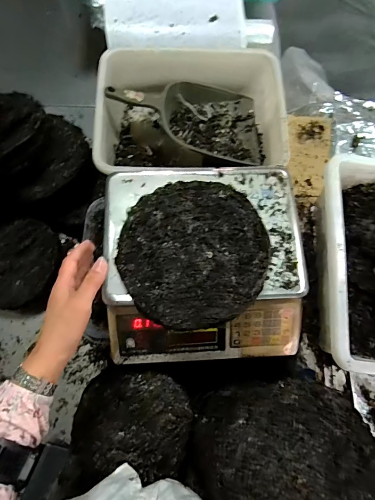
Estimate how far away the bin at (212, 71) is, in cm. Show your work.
Opposite edges: (93, 116), (286, 108)
Real size ~ 42.9 cm
Size in pixels = sqrt((286 - 93)**2 + (116 - 108)**2) = 193 px
Focal length ~ 320 px
Distance = focal length * real size / size in pixels = 320 * 42.9 / 193 = 71.1 cm
